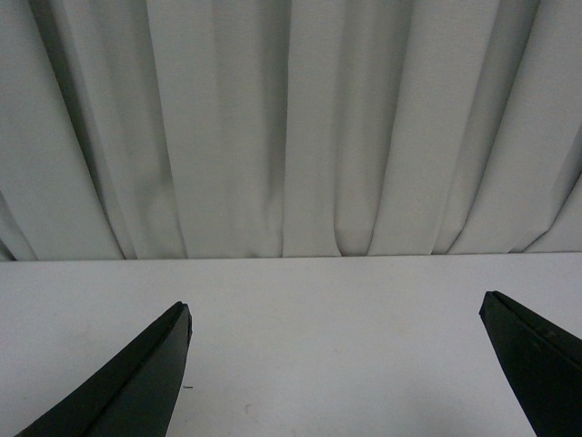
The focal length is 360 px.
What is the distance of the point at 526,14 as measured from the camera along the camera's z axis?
1.206ft

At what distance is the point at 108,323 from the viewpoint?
0.45 metres

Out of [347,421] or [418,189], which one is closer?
[347,421]

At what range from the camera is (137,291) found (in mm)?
497

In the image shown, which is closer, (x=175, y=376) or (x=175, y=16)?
(x=175, y=376)

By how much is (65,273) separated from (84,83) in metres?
0.28

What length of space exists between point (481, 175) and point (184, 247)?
43.1cm

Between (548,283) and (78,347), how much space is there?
616mm

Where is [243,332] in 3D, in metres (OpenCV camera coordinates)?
(-0.058, 0.131, 0.433)

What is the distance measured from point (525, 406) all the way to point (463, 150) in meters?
0.42

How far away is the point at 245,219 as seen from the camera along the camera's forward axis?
1.666 feet

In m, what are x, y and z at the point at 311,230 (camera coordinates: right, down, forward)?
(0.029, 0.011, 0.517)

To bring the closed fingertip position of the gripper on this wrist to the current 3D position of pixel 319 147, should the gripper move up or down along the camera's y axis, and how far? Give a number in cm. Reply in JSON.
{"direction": "up", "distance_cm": 11.3}

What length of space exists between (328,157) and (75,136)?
31.3 centimetres

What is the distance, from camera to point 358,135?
1.435 ft

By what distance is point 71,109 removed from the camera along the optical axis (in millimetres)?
437

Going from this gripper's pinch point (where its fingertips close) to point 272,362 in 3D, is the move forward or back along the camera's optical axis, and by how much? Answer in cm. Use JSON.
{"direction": "forward", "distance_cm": 29.5}

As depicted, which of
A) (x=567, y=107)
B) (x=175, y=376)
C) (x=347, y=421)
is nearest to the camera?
(x=175, y=376)

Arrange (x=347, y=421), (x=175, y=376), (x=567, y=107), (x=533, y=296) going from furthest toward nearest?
(x=533, y=296)
(x=567, y=107)
(x=347, y=421)
(x=175, y=376)

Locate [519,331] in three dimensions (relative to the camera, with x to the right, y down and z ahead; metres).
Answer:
(0.052, 0.025, 0.082)

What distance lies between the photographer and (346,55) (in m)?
0.38

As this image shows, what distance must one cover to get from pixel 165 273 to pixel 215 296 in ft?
0.31

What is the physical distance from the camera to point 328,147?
0.43 meters

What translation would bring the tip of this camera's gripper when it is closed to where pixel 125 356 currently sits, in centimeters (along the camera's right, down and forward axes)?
(-4.4, 0.6, -2.2)

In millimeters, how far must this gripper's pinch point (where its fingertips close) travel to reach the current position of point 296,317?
366

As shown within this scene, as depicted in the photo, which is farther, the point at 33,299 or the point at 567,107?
the point at 33,299

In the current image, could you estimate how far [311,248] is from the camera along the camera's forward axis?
0.54 metres
